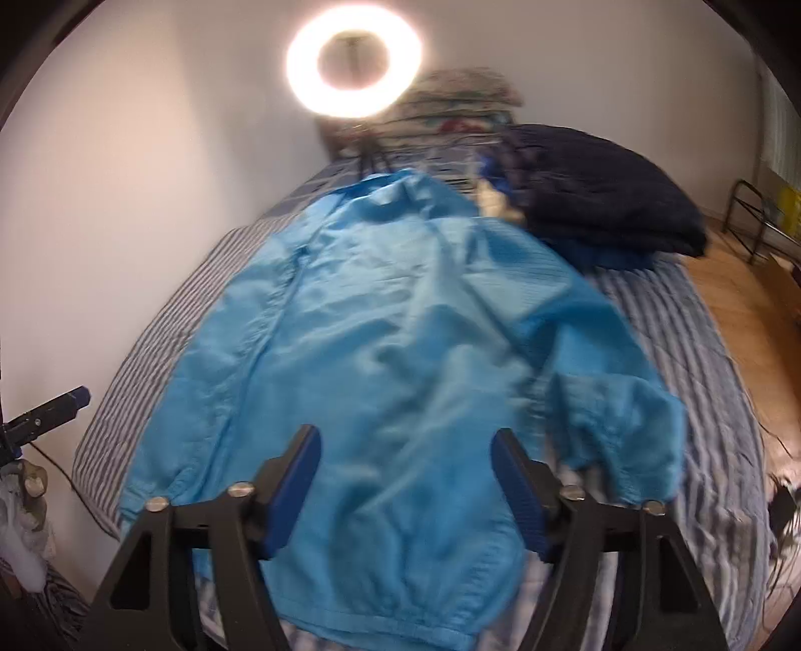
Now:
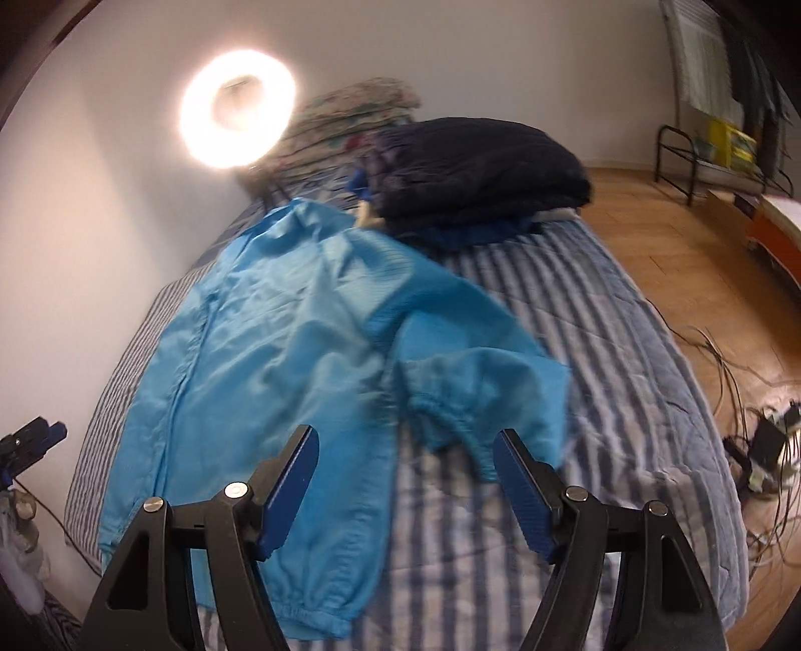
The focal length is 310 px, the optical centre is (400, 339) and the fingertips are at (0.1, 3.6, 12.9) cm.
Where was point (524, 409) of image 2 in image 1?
[660, 440]
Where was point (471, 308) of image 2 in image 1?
[611, 332]
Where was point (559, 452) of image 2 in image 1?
[676, 483]
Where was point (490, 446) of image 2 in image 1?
[629, 470]
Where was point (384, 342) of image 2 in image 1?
[533, 348]
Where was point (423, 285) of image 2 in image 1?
[577, 299]
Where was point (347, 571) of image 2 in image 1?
[480, 585]
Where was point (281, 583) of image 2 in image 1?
[398, 597]
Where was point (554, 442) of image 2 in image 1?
[676, 474]
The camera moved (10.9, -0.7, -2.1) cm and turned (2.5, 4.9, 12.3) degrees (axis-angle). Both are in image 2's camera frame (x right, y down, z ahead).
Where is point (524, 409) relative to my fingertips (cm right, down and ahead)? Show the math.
Same point in image 1: (660, 440)
Lens distortion: too large to triangulate
Estimated depth ~ 20.1 cm
Right of the camera ~ 8.7 cm
Down from the camera ~ 4.9 cm
Offset = (right, down, depth) - fingertips = (8.7, 4.9, 20.1) - (0.1, 3.6, 12.9) = (8.6, 1.3, 7.2) cm
Between the fingers? no
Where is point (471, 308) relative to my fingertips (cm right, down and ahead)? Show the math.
Same point in image 1: (611, 332)
Lens distortion: too large to triangulate
Estimated depth ~ 29.0 cm
Right of the camera ~ 6.8 cm
Down from the camera ~ -2.9 cm
Offset = (right, down, depth) - fingertips = (6.8, -2.9, 29.0) - (0.1, 3.6, 12.9) = (6.7, -6.5, 16.1) cm
Between the fingers? no
